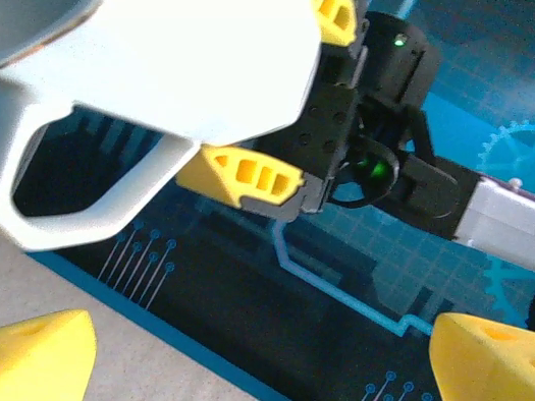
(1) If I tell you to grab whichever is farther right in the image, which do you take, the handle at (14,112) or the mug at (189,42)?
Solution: the mug
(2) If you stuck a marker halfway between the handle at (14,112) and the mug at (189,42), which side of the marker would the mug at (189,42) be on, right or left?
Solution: right
